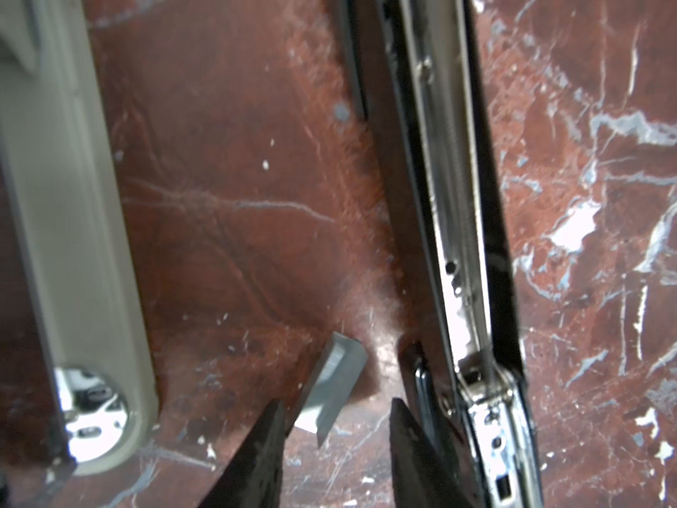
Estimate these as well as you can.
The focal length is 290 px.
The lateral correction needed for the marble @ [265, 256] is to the left.
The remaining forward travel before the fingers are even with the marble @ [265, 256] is 19 mm.
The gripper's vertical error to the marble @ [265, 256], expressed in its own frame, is 46 mm up.
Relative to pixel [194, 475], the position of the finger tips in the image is higher.
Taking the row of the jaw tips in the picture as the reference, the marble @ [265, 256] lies above it.
